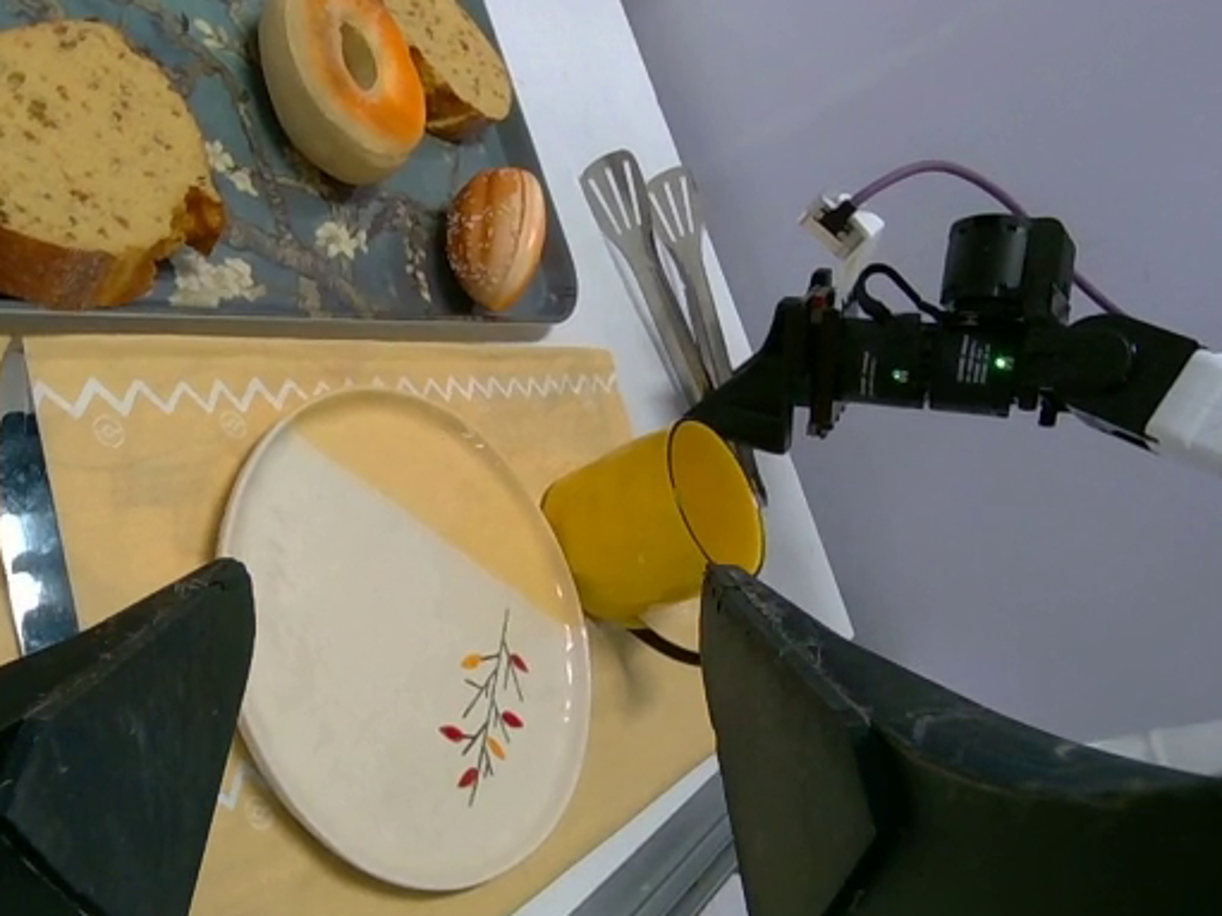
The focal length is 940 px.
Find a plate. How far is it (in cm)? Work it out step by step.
Location: (414, 706)
Endpoints: (380, 390), (439, 888)
Apparent size = √((439 − 380)² + (888 − 390)²) = 501 px
Physical size ≈ 20.5 cm
Distance from the camera = focal length × physical size / apparent size = 940 × 20.5 / 501 = 38.5 cm
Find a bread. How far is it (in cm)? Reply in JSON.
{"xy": [37, 151], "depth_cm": 29.0}
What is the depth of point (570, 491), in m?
0.48
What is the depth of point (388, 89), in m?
0.43
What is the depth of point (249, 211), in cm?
39.2
